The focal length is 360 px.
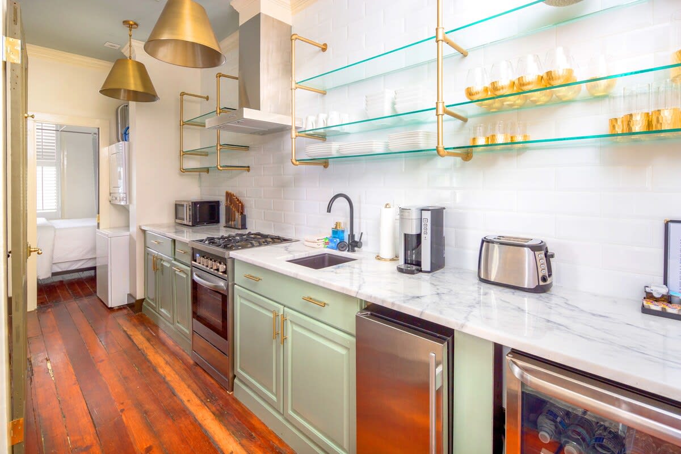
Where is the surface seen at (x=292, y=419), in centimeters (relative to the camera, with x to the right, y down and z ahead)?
(-25, 100, 185)

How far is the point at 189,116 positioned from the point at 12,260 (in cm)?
291

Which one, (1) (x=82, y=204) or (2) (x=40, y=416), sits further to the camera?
(1) (x=82, y=204)

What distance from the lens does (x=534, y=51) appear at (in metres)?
1.60

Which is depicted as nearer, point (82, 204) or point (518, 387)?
point (518, 387)

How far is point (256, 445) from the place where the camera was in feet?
6.15

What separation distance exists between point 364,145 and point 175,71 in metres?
2.99

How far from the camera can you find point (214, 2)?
118 inches

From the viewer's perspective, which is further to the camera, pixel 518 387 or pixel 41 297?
pixel 41 297

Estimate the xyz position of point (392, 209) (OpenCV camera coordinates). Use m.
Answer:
(0.31, -0.10, 2.08)

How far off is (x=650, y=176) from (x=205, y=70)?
4118 mm

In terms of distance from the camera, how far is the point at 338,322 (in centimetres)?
158

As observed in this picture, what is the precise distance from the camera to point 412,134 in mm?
1796

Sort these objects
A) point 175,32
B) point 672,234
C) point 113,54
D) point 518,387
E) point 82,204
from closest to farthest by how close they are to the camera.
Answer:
point 518,387, point 672,234, point 175,32, point 113,54, point 82,204

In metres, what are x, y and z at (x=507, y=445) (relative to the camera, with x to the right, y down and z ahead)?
(0.49, 0.64, 1.04)

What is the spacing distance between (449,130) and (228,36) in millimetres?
2827

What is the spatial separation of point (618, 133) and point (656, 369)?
79 centimetres

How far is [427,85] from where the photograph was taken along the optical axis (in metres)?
2.00

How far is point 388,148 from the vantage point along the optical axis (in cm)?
195

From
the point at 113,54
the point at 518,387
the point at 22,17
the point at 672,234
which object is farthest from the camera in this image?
the point at 113,54

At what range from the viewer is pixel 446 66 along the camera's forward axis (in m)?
1.91

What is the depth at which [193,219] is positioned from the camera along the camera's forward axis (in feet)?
11.8

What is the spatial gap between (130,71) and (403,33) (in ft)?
7.57
